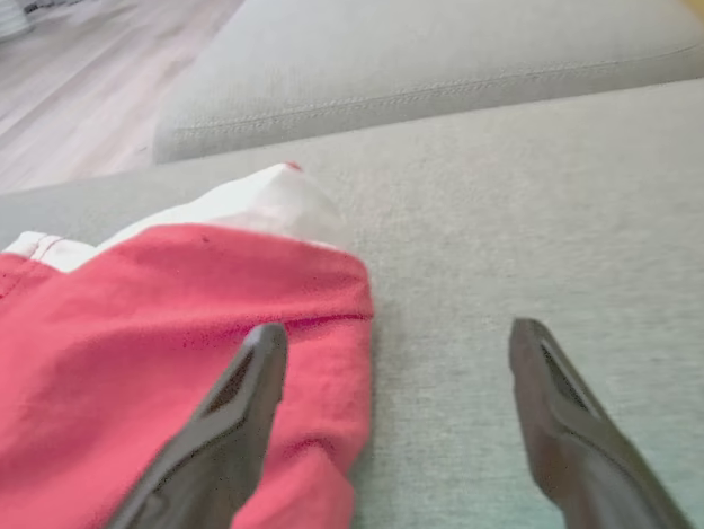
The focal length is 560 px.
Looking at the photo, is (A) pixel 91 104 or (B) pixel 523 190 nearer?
(B) pixel 523 190

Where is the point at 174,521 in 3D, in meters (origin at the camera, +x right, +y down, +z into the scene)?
(-0.022, 0.032, 0.069)

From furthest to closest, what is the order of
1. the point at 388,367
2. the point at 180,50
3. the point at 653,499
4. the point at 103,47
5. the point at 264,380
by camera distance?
the point at 103,47 → the point at 180,50 → the point at 388,367 → the point at 264,380 → the point at 653,499

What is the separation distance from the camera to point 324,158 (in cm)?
32.1

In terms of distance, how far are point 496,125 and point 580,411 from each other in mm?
259

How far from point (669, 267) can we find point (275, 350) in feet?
0.51

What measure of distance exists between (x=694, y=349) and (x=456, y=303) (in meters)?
0.08

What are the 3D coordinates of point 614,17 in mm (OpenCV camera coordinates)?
(243, -228, 507)

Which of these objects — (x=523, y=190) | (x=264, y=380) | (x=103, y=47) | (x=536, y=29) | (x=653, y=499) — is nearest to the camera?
(x=653, y=499)

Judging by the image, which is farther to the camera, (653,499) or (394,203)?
(394,203)

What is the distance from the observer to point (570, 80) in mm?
479

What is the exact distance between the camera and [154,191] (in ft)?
1.09

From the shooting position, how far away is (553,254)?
0.21 meters

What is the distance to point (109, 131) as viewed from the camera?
157.5 cm

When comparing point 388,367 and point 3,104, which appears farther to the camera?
point 3,104

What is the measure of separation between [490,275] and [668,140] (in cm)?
13.7

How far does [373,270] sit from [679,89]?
23.8 cm

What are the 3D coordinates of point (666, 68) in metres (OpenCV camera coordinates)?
(0.273, -0.171, 0.471)

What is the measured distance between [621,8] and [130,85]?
1712mm

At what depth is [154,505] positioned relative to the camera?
0.232ft

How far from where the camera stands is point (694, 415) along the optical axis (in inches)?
5.65

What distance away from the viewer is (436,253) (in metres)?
0.22

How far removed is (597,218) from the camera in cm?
22.1
